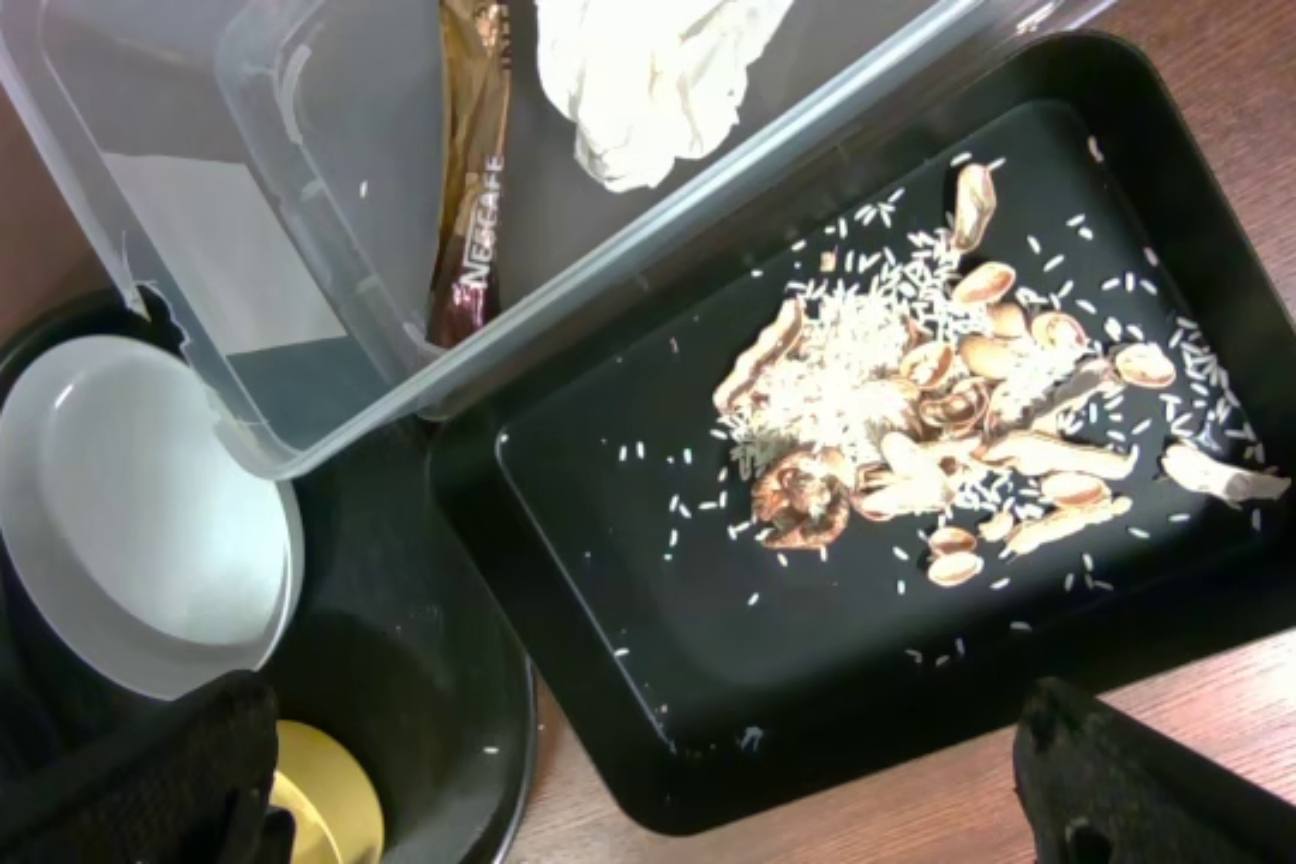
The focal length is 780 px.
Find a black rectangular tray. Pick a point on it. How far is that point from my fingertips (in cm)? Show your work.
Where the fingertips would meet: at (639, 716), depth ≈ 9.5 cm
Black rectangular tray: at (757, 675), depth ≈ 32.3 cm
Ahead = object depth - fingertip depth = 32.3 - 9.5 = 22.8 cm
Right of the fingertips ≈ 4.8 cm
Down from the fingertips ≈ 6.7 cm
Distance = sqrt(ahead^2 + right^2 + down^2) = sqrt(22.8^2 + 4.8^2 + 6.7^2) = 24.2 cm
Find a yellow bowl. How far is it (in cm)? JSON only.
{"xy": [325, 790], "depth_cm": 35.9}
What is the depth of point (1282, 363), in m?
0.23
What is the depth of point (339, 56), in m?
0.32
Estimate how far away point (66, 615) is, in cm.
41.4
